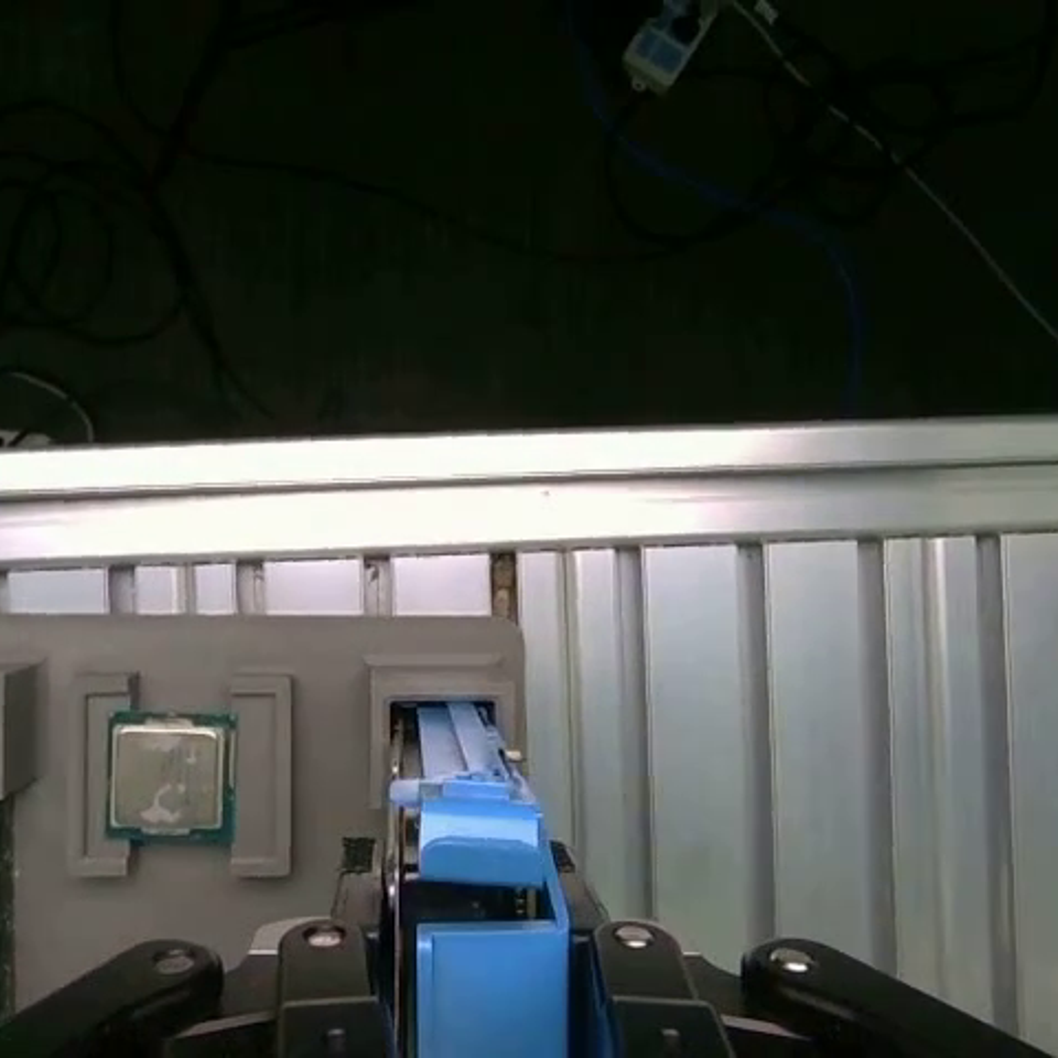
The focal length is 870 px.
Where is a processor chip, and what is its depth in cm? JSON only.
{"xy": [168, 761], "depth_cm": 25.2}
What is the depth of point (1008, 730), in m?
0.283
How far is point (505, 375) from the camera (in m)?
1.103
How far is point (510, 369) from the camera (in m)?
1.103
